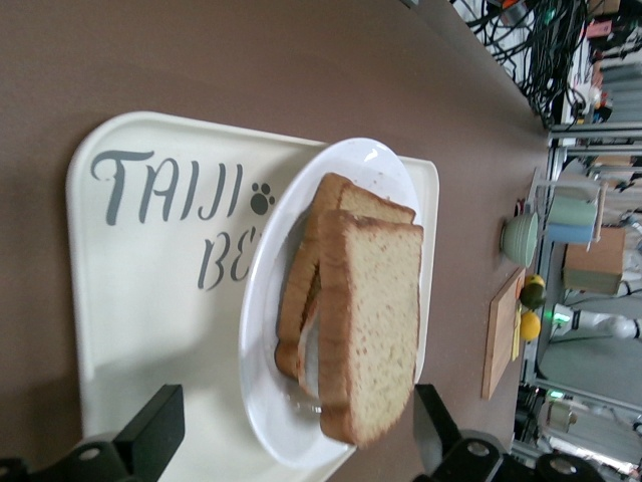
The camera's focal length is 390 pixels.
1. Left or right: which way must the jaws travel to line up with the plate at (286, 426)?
left
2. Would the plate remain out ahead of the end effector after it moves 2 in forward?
Yes.
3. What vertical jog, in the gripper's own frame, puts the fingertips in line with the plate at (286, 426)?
2.5 in down.
